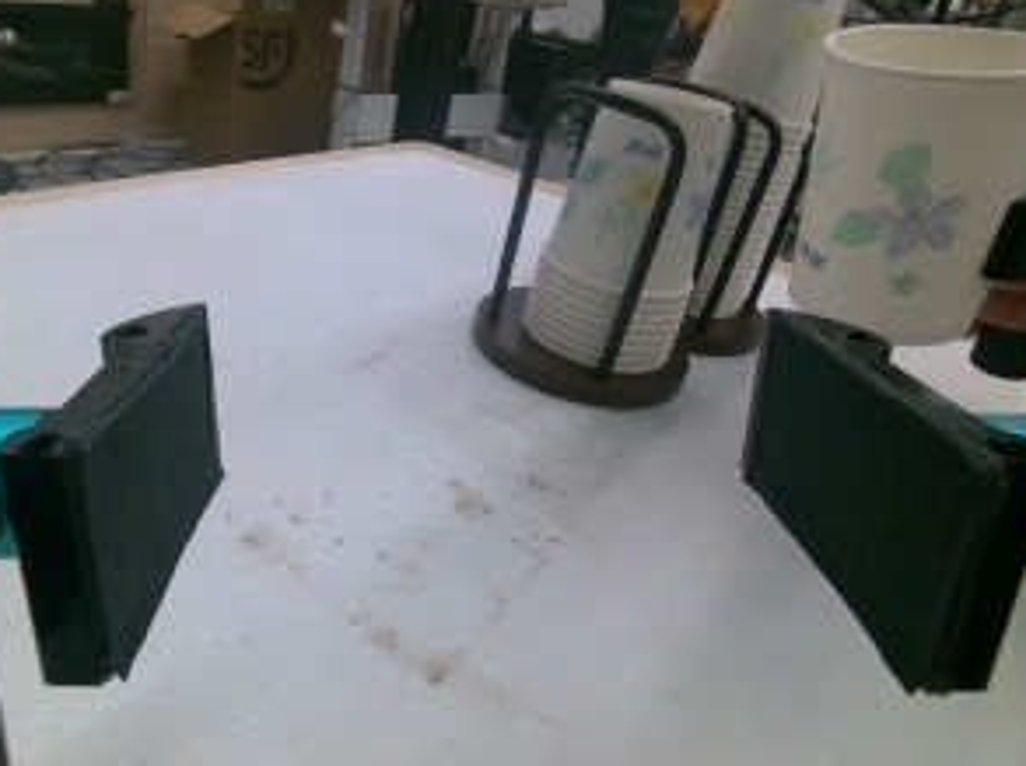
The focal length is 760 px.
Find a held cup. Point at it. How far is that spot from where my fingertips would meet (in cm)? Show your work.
Where the fingertips would meet: pixel (478, 396), depth ≈ 11.4 cm
Held cup: pixel (926, 173), depth ≈ 20.3 cm
Forward = object depth - fingertip depth = 20.3 - 11.4 = 8.9 cm
Right of the fingertips ≈ 12.8 cm
Down from the fingertips ≈ -5.4 cm
Distance = √(forward² + right² + down²) = √(8.9² + 12.8² + (-5.4)²) = 16.5 cm
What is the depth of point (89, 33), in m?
2.67
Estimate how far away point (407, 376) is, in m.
0.34
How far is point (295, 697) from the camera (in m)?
0.19
